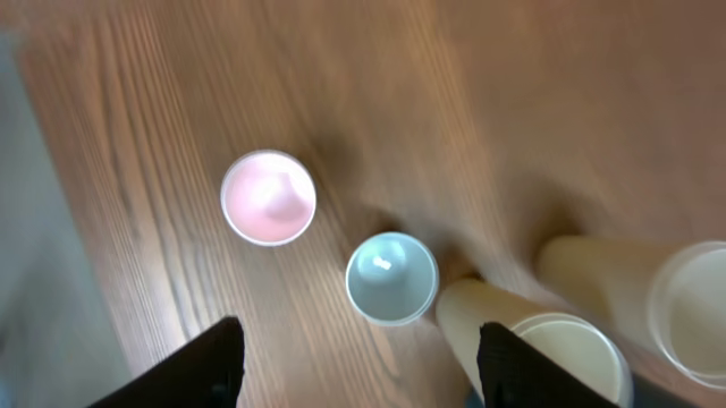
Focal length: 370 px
> How much is the distance from the spot at column 96, row 42 to the spot at column 293, row 37? Measure in centimetres.
20.2 centimetres
> Which one is closer up, the spot at column 421, row 289 or the spot at column 266, row 384?
the spot at column 421, row 289
> So how far away from us is the spot at column 672, row 193 in this picture? Measure in centimetres.
41.2 centimetres
> Checking: how far is the spot at column 293, row 37 from my camera right now? Measure in centimetres.
38.7 centimetres
> Estimate, in the real 3D scene, the distance from the spot at column 421, row 289 to the spot at column 266, row 384. Measure in centimetres.
20.4 centimetres
> Estimate depth: the spot at column 96, row 42. Measure in centimetres.
37.8 centimetres
> Checking: how far is the spot at column 372, row 217 from my camera right now? Measure in centimetres.
39.5 centimetres
> camera to the spot at column 238, row 294 distance pls
Measure in centimetres.
38.9 centimetres
